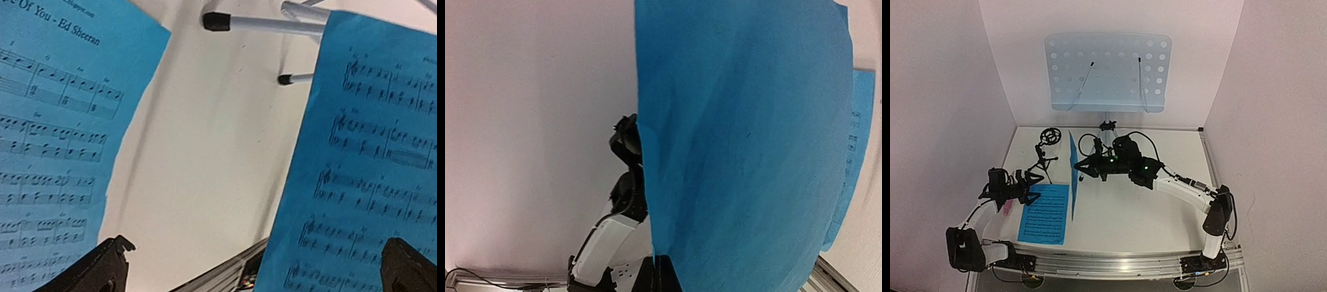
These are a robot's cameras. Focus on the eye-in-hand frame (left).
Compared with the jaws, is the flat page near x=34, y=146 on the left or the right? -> Confirmed: left.
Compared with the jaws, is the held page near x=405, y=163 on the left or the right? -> Confirmed: right.
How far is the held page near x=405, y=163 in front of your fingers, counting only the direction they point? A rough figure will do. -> Something like 9 centimeters.
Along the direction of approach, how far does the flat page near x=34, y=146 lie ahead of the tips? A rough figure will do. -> Approx. 7 centimeters.
